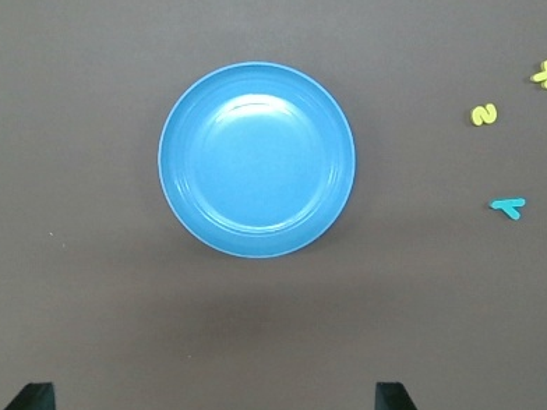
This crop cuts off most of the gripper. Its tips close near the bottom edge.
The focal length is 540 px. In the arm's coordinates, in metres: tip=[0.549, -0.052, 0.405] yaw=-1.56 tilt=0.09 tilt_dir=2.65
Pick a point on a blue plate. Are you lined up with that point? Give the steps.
Blue plate: at (257, 161)
Where the gripper would land: (258, 185)
Offset right in the picture: about 0.000 m
Offset up in the picture: about 0.025 m
Picture right, in the arm's axes = (cos(yaw), sin(yaw)) = (cos(-1.56), sin(-1.56)) = (0.011, -1.000)
Picture up, in the arm's axes = (-sin(yaw), cos(yaw)) = (1.000, 0.011)
Move = offset right * picture right + offset up * picture up = 0.000 * (0.011, -1.000) + 0.025 * (1.000, 0.011) = (0.025, 0.000) m
Goal = tip + move = (0.549, -0.052) + (0.025, 0.000) = (0.574, -0.052) m
Length of the move = sqrt(0.025^2 + 0.000^2) = 0.025 m
Lined up (within 0.02 m)? 0.025 >= 0.02, so no
